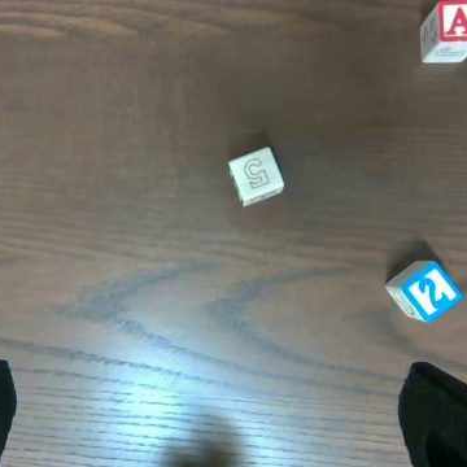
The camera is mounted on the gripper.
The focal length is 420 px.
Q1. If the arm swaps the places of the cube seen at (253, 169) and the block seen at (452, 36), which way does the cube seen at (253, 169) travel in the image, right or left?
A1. right

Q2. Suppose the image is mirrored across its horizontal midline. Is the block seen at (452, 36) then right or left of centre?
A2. right

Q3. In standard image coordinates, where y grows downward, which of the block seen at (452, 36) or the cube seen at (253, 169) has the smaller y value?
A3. the block

